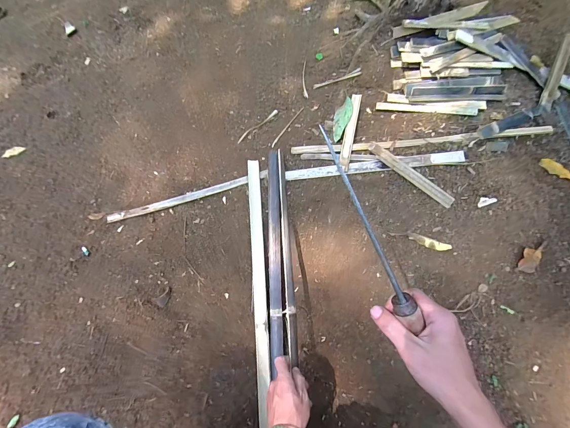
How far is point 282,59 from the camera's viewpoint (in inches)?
37.96

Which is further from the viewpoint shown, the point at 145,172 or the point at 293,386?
the point at 145,172

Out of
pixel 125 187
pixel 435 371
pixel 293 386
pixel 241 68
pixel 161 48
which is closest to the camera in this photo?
pixel 435 371

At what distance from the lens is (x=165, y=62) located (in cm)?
103.7

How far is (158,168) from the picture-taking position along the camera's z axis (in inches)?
34.00

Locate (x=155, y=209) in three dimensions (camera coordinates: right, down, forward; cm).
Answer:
(-36.1, -1.2, 80.7)

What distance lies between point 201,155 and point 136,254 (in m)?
0.328

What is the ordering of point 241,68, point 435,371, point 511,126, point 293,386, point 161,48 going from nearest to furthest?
1. point 435,371
2. point 293,386
3. point 511,126
4. point 241,68
5. point 161,48

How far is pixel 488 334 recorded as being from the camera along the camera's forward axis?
64.7 centimetres

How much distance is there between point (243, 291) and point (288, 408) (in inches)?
11.70

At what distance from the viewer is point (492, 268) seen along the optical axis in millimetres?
697

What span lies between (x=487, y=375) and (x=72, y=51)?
163.6cm

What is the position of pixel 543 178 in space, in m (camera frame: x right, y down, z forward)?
(0.676, -0.092, 0.760)

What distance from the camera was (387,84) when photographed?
0.822m

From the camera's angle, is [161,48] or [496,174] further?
[161,48]

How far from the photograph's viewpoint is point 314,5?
1050 millimetres

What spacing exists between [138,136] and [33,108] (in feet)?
1.385

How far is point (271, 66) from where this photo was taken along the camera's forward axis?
3.144ft

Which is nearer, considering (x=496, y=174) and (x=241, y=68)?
(x=496, y=174)

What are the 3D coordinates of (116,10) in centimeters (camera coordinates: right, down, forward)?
(-67.6, -81.4, 116.5)

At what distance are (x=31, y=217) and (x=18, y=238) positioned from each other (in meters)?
0.065

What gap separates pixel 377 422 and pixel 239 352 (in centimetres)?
32.2

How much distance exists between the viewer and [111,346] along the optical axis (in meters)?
0.687
